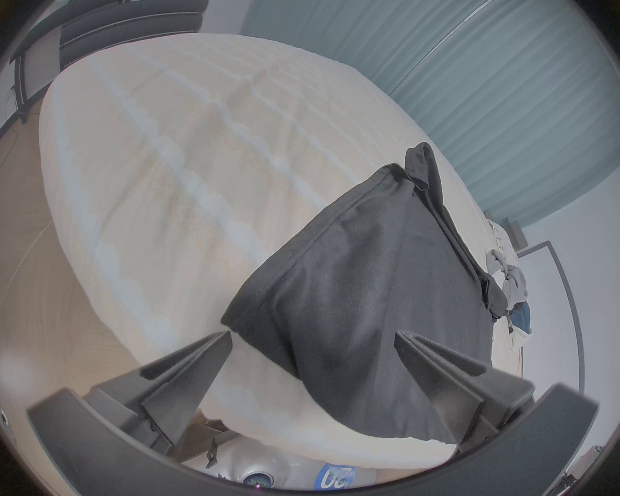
In the comparison between point column 425, row 192 and point column 242, row 340, the closer to the camera is point column 242, row 340.
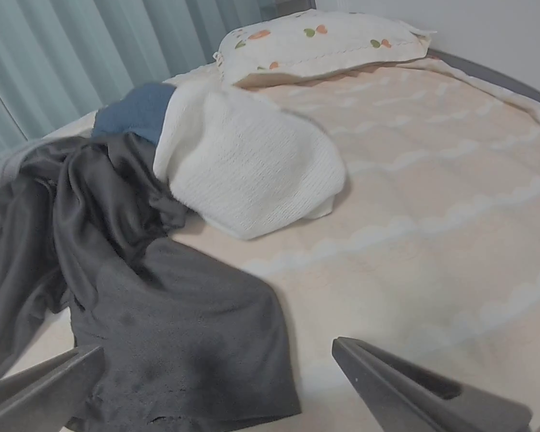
In the comparison between point column 181, row 66 and point column 265, row 85, the closer to the camera is point column 265, row 85.
